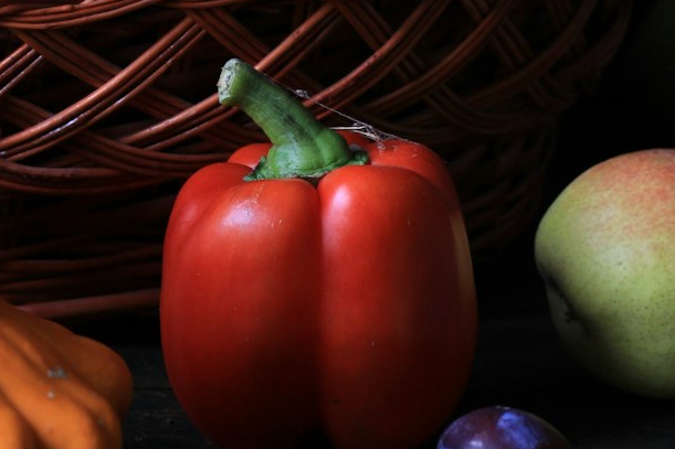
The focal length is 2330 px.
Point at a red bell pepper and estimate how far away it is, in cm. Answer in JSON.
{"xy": [316, 286], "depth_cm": 60.6}
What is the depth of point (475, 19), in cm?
68.9
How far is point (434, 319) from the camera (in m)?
0.610
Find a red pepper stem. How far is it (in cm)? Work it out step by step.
Pixel: (283, 127)
Edge pixels: (222, 71), (336, 169)
Apparent span = sqrt((336 - 222)^2 + (169 - 71)^2) = 150 px
Real span: about 4.0 cm
Depth = focal length * real span / apparent span = 2330 * 4.0 / 150 = 62.1 cm
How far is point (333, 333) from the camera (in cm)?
60.6
